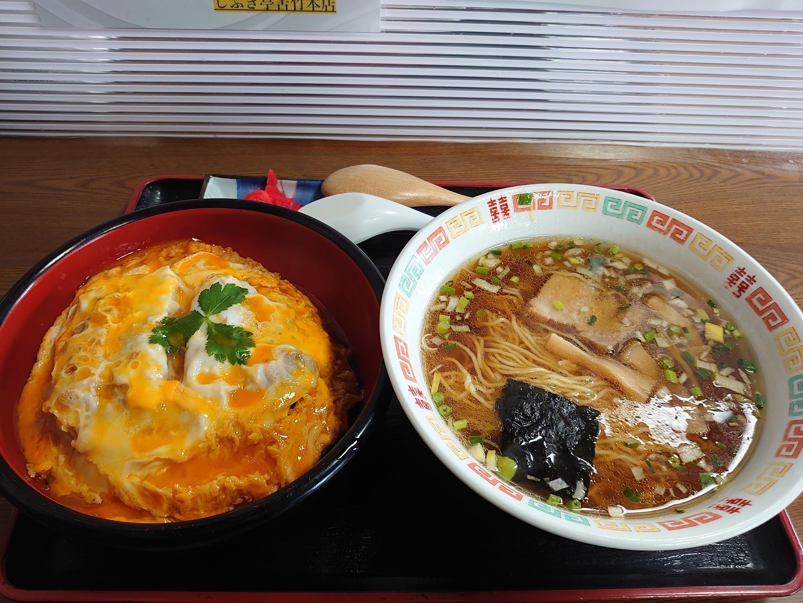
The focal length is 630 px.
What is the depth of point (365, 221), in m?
0.460
